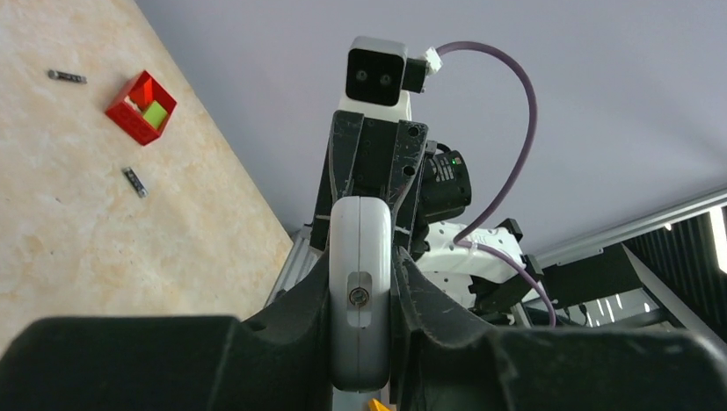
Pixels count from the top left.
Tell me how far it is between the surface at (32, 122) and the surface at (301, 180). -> That's roughly 48.9 centimeters.
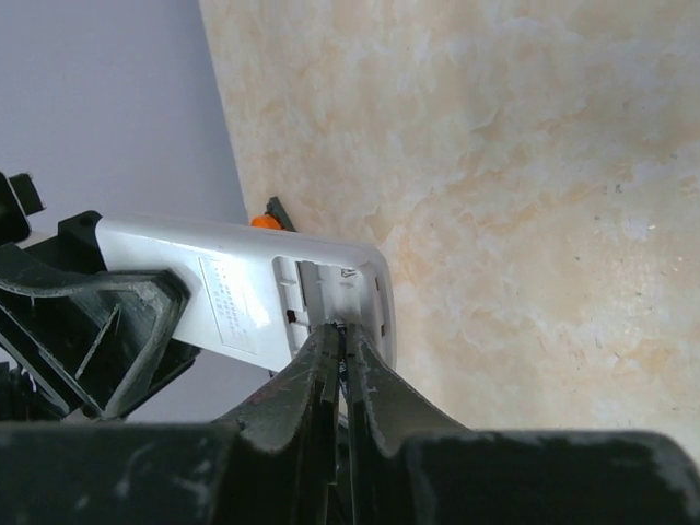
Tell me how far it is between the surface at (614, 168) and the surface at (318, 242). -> That's roughly 16.5 centimeters.
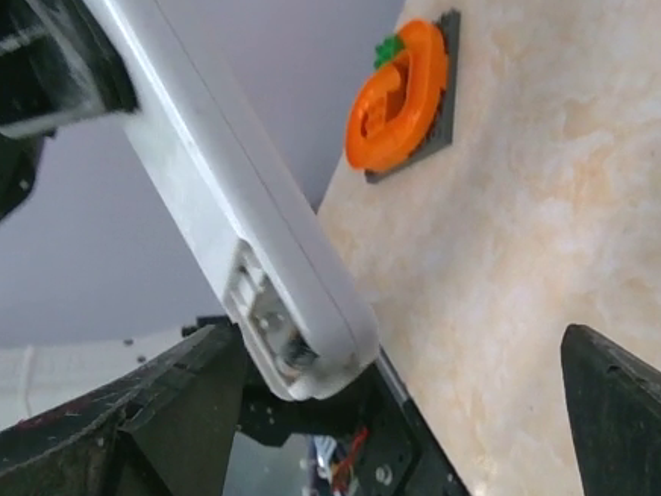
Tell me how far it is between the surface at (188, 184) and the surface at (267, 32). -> That's roughly 59.3 centimeters.
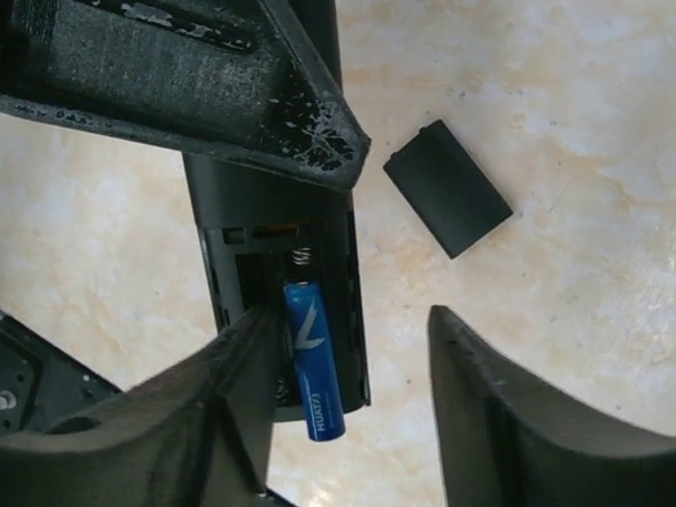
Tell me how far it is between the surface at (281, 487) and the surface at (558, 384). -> That's roughly 18.2 centimeters.
